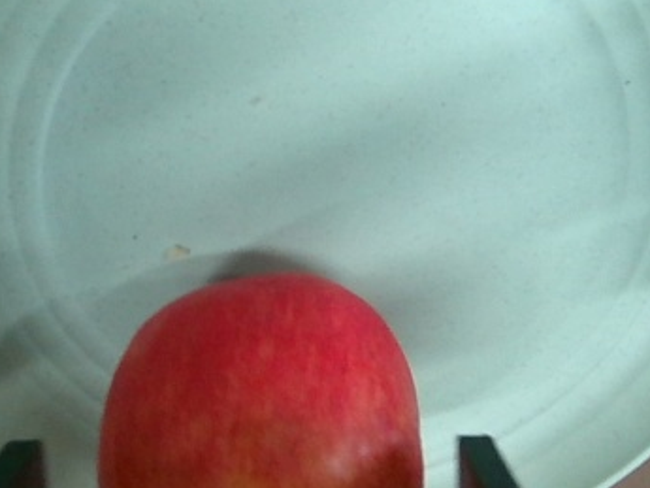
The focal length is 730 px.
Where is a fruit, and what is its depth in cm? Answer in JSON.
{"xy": [260, 441], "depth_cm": 14.4}
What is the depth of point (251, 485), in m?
0.142
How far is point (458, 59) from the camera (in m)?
0.174
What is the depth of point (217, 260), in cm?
19.5
